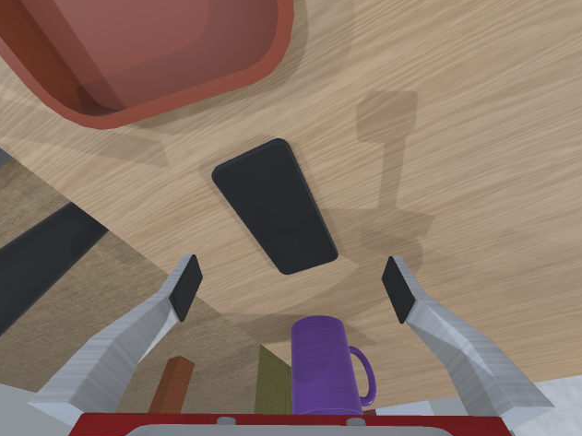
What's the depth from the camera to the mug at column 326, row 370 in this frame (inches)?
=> about 10.5 in
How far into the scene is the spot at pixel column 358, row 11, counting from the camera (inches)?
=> about 5.0 in
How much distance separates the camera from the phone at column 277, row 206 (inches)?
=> about 7.8 in
